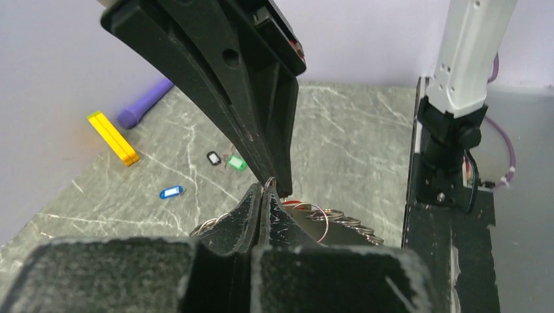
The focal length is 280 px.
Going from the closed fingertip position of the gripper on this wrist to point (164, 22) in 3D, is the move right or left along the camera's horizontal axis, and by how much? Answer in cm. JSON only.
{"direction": "left", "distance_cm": 4.5}

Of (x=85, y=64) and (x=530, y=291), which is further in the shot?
(x=85, y=64)

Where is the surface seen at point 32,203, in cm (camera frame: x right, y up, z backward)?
(-51.0, -9.4, -58.3)

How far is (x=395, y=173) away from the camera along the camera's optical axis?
1.728 ft

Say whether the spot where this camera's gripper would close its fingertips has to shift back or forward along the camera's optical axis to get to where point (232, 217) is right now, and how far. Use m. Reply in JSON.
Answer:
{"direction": "back", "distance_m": 0.051}

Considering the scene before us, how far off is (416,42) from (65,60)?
78.1cm

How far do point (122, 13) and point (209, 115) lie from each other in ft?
0.196

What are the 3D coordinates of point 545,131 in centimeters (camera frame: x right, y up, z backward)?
(51.8, 5.2, -53.6)

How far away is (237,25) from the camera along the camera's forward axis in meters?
0.143

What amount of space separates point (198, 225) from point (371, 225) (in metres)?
0.301

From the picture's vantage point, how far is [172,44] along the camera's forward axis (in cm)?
13.2

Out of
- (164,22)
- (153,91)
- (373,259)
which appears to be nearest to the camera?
(373,259)

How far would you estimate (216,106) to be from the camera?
148mm

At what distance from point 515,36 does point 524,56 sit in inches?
2.17

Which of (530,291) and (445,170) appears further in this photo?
(445,170)

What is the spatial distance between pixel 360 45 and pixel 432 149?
352 millimetres

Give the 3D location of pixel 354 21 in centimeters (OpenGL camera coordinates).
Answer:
(18.5, 32.4, -66.4)

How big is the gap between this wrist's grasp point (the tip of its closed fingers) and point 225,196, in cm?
41.3

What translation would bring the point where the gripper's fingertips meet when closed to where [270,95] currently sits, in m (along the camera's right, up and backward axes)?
(0.002, 0.055, -0.019)

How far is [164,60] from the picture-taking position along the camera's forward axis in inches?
5.38

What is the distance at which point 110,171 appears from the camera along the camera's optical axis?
2.123ft

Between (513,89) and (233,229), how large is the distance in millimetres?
793

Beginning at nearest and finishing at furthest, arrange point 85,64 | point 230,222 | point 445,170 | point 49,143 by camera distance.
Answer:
1. point 230,222
2. point 445,170
3. point 49,143
4. point 85,64

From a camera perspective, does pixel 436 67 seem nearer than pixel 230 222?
No

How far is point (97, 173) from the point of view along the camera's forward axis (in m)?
0.652

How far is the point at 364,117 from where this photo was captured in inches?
25.41

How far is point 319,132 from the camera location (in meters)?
0.635
